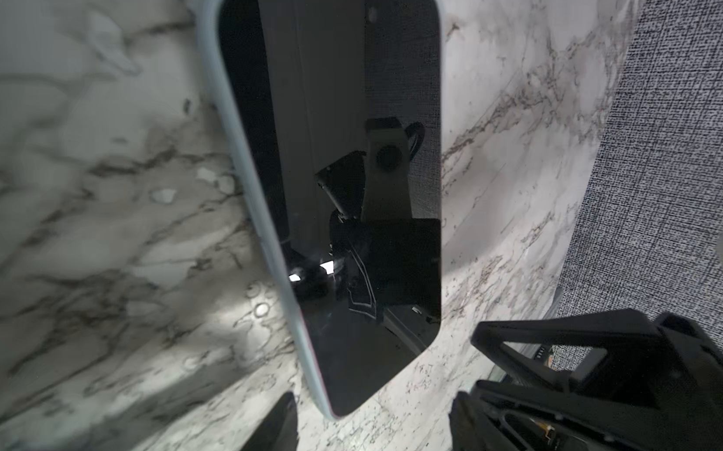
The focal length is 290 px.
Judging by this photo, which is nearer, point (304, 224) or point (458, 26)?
point (304, 224)

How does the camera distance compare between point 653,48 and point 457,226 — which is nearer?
point 457,226

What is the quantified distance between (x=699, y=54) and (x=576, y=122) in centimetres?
25.3

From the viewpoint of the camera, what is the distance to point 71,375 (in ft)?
0.22

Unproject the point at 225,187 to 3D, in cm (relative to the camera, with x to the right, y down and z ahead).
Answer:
(-3.6, -0.9, 8.0)

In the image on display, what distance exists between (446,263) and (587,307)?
53.6 centimetres

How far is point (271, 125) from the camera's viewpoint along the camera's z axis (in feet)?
0.25

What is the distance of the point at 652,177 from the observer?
0.43 metres

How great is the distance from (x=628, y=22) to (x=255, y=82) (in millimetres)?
443

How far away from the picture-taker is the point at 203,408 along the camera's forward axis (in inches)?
3.61

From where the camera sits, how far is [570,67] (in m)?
0.24

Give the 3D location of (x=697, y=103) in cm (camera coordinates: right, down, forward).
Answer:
(44.5, -15.1, 38.0)

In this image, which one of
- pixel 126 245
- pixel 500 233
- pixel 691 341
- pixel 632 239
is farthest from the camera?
pixel 632 239

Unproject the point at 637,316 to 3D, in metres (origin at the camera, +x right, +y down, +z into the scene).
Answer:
(0.136, 0.042, 0.137)

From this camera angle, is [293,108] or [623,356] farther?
[623,356]

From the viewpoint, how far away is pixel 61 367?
0.07 meters

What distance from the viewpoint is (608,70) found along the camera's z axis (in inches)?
12.76

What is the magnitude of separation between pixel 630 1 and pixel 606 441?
1.324 feet

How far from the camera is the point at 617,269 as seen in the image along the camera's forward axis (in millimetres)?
487

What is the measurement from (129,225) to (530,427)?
0.532ft

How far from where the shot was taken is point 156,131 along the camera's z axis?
0.221ft

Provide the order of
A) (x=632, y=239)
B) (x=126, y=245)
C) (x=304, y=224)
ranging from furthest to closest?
(x=632, y=239) > (x=304, y=224) > (x=126, y=245)
